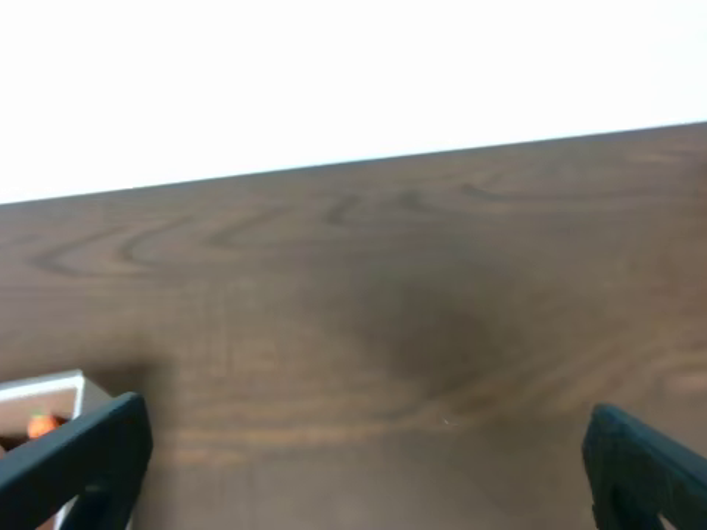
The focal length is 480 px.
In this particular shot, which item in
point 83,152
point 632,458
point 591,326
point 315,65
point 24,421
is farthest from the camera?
point 83,152

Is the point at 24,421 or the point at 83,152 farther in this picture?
the point at 83,152

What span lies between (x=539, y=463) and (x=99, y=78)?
53.7 cm

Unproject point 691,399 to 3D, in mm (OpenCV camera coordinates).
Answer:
(299, 119, 413)

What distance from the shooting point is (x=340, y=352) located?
0.461 meters

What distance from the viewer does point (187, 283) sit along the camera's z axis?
0.519m

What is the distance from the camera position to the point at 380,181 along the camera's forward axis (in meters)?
0.593

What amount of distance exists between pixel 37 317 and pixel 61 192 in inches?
6.64

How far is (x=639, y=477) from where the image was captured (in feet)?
0.250

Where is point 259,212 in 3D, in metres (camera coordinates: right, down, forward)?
(-0.111, -0.062, 0.573)

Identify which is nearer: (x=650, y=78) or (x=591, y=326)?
(x=591, y=326)

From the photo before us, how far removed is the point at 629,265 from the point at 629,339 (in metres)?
0.091

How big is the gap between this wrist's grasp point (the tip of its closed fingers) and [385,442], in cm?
33.6

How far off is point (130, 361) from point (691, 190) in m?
0.654

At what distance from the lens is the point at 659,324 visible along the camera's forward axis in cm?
45.7

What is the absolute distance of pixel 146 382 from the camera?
0.455 m

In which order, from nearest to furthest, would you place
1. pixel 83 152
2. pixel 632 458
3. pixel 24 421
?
pixel 632 458
pixel 24 421
pixel 83 152

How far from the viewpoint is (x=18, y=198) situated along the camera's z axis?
587mm

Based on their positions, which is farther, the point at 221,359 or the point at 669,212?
the point at 669,212

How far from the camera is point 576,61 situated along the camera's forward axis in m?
0.533

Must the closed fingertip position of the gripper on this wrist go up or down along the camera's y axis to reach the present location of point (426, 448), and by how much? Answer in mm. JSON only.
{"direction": "down", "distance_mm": 121}

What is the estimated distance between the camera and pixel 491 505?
1.231 ft

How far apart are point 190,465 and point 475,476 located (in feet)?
0.781

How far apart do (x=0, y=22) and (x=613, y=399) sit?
63.0 cm

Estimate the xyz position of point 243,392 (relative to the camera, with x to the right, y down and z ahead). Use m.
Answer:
(-0.101, 0.118, 0.443)

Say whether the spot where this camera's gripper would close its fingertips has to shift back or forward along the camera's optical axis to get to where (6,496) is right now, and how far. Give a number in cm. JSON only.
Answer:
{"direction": "back", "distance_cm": 3.4}

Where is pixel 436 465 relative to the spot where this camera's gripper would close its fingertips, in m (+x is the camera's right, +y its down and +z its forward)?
(0.067, 0.132, 0.300)
